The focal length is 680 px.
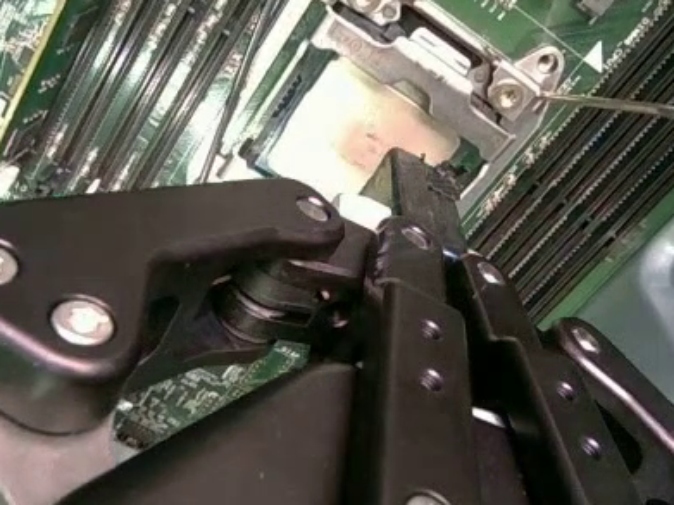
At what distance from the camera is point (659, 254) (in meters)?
0.204

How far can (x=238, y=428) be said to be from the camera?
7.3 centimetres

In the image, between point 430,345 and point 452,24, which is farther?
point 452,24

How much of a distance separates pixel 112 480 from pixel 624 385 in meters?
0.085

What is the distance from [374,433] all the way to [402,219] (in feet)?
0.221

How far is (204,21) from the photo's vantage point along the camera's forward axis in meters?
0.176

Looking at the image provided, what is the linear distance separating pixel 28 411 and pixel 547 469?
0.191ft

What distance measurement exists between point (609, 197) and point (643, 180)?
1.1 centimetres

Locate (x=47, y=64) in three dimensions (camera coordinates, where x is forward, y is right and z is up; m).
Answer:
(0.159, -0.067, 0.044)

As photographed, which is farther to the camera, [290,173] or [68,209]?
[290,173]

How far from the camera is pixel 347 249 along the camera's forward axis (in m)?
0.122

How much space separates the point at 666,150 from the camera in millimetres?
190

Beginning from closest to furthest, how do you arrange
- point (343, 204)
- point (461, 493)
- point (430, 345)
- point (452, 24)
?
1. point (461, 493)
2. point (430, 345)
3. point (343, 204)
4. point (452, 24)

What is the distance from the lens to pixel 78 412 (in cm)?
6.9

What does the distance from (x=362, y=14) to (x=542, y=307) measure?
108mm

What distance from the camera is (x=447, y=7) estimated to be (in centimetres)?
17.3

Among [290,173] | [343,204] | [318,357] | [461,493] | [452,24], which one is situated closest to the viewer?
[461,493]

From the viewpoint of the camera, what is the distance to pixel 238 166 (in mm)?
191

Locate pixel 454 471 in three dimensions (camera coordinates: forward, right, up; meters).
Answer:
(0.072, 0.012, -0.023)

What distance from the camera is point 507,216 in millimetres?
201

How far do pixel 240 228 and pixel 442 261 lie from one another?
0.044 metres

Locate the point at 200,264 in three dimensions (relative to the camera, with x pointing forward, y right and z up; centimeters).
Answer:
(9.4, -1.8, -0.2)

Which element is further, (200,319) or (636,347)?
(636,347)
